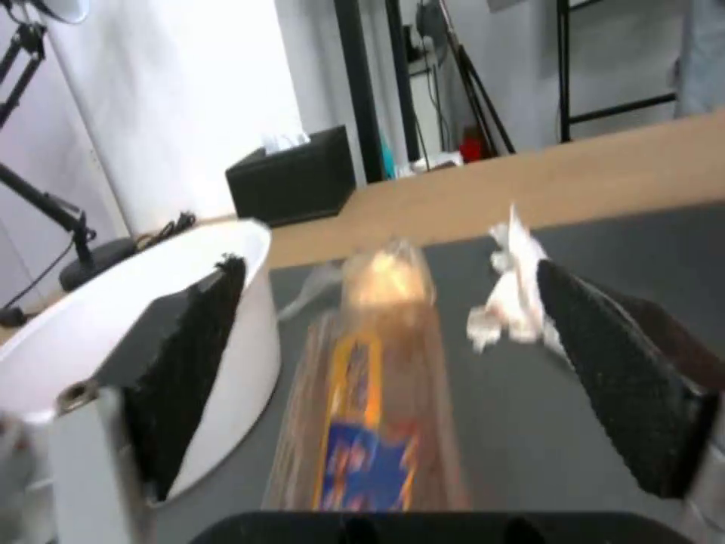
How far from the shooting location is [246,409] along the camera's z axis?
27.7cm

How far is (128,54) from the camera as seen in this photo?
776 mm

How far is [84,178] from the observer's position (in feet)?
2.935

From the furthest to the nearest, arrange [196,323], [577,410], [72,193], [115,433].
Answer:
[72,193] → [577,410] → [196,323] → [115,433]

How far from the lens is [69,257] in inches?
39.53

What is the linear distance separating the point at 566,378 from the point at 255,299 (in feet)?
0.747

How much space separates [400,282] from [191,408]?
24.4 centimetres

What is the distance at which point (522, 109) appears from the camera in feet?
8.266

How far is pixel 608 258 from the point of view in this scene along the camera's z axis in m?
0.339

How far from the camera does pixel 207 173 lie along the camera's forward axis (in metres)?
0.827

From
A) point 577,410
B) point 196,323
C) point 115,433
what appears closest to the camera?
point 115,433

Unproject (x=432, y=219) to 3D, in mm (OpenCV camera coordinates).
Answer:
(98, -49, 518)

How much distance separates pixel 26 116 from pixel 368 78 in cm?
81.8

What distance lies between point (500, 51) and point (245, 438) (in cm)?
263.7

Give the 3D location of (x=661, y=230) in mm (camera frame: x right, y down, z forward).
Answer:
(288, -25, 348)

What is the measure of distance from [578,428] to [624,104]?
2638 millimetres

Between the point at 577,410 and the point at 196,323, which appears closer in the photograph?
the point at 196,323

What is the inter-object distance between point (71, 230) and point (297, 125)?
1.624 ft

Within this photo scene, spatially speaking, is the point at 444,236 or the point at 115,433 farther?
the point at 444,236

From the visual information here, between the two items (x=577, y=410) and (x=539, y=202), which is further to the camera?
(x=539, y=202)

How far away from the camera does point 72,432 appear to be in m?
0.062

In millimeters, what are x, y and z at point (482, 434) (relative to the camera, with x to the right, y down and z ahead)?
(80, 84, 241)

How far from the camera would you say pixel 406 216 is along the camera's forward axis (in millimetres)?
554
